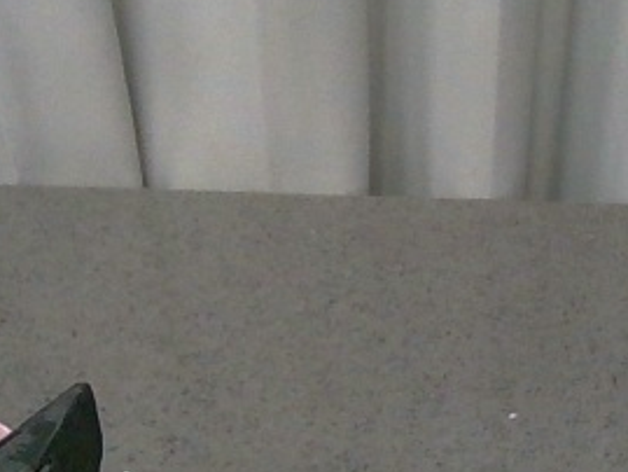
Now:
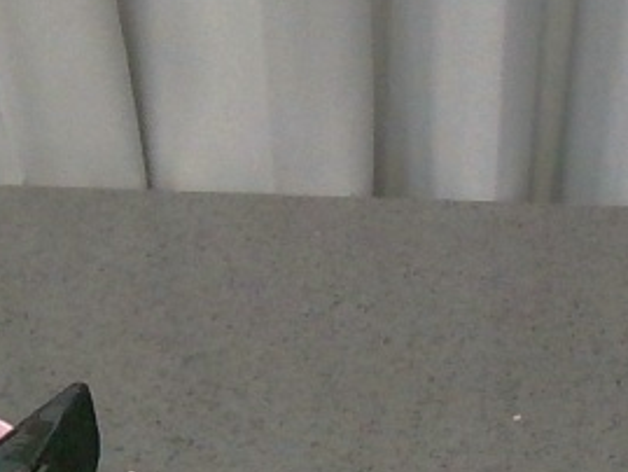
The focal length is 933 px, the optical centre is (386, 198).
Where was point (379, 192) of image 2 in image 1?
[375, 191]
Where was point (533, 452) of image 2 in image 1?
[529, 450]
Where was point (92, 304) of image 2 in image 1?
[87, 304]
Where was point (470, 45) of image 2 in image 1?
[466, 43]
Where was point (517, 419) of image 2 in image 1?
[512, 417]
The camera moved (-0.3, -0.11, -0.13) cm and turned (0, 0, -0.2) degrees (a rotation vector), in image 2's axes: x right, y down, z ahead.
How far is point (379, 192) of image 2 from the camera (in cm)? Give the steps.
In image 1: (375, 191)
Lens distortion: small
With the camera's turn undone = (375, 191) rotated by (0, 0, 0.2) degrees = (375, 191)
Shift in x = 375 − 379 = -4 px, too small to triangulate
Depth by eye ≈ 74.9 cm
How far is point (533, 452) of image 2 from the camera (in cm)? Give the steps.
In image 1: (529, 450)
Lens distortion: small
With the camera's turn undone = (529, 450) rotated by (0, 0, 0.2) degrees = (528, 450)
Shift in x = 528 − 533 = -5 px, too small to triangulate
Depth by eye ≈ 48.6 cm
